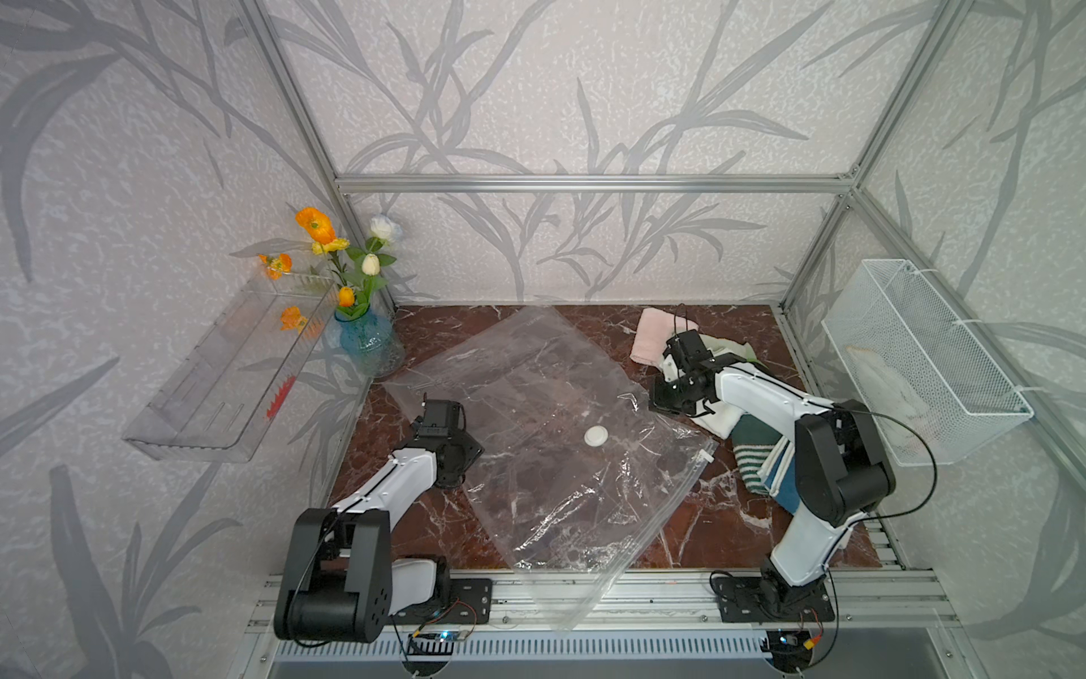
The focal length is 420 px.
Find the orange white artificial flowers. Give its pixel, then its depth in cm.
(359, 267), 91.1 cm
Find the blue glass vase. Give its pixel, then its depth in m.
(368, 340), 0.986 m
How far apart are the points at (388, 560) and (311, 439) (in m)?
0.592
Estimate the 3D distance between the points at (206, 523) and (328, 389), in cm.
37.1
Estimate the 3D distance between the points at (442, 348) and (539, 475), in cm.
45.1
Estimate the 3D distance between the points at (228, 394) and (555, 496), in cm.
61.4
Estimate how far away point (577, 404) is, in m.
1.015
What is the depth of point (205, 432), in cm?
61.4
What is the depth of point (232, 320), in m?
0.696
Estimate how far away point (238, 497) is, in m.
0.719
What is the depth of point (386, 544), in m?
0.448
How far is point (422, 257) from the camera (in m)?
1.144
